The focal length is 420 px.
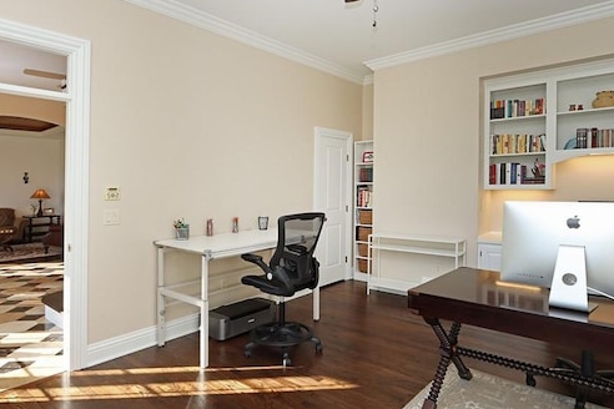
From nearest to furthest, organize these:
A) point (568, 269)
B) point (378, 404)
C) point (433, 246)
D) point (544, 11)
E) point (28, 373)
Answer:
point (568, 269) < point (378, 404) < point (28, 373) < point (544, 11) < point (433, 246)

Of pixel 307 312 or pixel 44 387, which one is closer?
pixel 44 387

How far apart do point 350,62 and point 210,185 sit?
2547 mm

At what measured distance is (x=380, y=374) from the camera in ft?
9.56

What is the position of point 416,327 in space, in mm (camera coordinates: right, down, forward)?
(1040, 1174, 3901)

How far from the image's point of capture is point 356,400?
2.55 m

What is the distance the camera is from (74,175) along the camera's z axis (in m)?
3.03

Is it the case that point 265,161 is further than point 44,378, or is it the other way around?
point 265,161

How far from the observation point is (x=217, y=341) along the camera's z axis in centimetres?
359

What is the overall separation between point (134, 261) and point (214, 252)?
76 cm

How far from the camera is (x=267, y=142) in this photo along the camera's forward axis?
4648mm

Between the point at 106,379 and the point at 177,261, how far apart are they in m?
1.15

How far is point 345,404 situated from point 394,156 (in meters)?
3.31

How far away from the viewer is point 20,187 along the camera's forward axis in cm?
989

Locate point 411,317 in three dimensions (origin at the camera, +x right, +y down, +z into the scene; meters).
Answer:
(1.07, 1.16, 4.21)

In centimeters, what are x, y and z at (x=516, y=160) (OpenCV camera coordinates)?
(230, -48, 457)

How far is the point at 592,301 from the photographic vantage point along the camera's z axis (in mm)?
2048

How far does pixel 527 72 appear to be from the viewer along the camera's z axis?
4301 millimetres

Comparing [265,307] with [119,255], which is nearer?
[119,255]

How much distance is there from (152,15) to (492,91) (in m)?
3.50

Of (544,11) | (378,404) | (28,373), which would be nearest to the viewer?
(378,404)

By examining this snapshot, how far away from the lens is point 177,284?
3.71 metres

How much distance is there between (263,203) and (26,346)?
8.22ft
